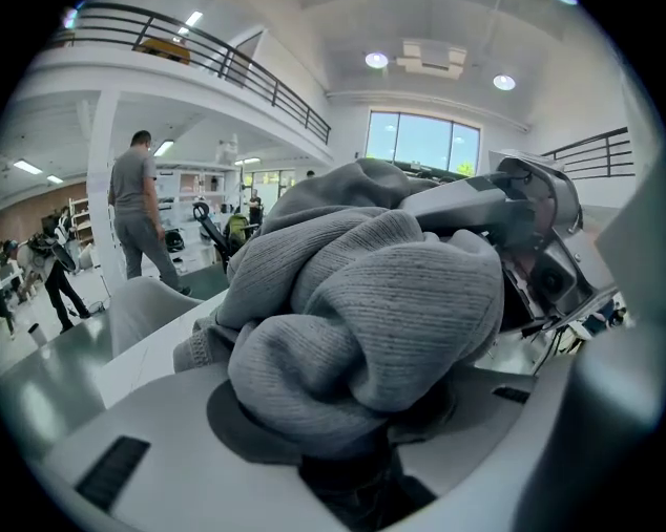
the camera and the spot at (457, 167) less than 780 cm apart? Yep
How much distance separates the camera from the spot at (340, 141), in cm? Reply in plain English. It's 441 cm away.
Which is nearer to us in this shot, the spot at (307, 163) or the spot at (233, 156)? Reply in plain English. The spot at (233, 156) is nearer.
How far are the spot at (318, 169) and the spot at (341, 152) from each other, in cm? Reply in plain English. Best guess: 98 cm.
How far apart, point to point, are the spot at (457, 167) and the spot at (307, 163), in cm? Reply in plain English. About 497 cm, straight-line.
need distance the spot at (233, 156) to the spot at (340, 141)
(in cm) Reply in plain English. Somewhere around 376 cm.
